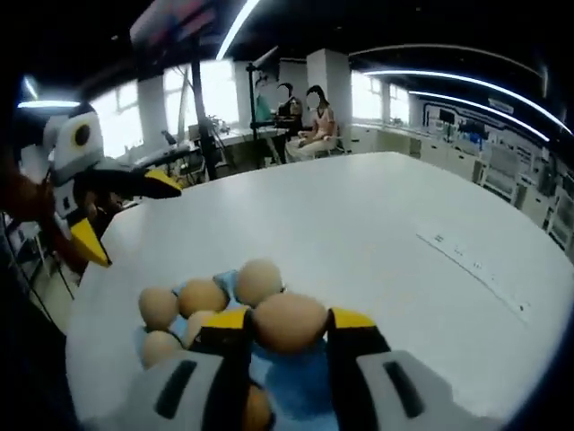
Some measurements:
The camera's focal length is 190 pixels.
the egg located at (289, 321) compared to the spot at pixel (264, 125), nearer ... the egg located at (289, 321)
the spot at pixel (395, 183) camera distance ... 0.425 m
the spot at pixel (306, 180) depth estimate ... 0.458 m
